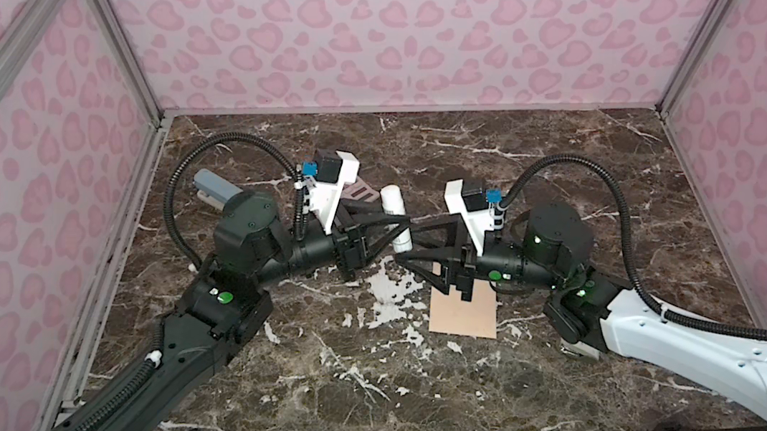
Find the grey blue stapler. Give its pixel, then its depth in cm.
(214, 190), 103.0 cm
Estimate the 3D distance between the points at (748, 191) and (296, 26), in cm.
93.5
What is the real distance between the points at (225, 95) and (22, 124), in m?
0.451
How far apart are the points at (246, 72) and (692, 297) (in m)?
0.982
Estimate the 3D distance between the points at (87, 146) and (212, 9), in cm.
35.7
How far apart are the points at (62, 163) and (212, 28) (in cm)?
38.5
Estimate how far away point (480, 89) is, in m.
1.233
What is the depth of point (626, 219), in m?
0.547
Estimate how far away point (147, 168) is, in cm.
116.4
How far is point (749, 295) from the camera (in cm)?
99.1
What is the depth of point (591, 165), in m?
0.533
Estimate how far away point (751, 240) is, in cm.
100.8
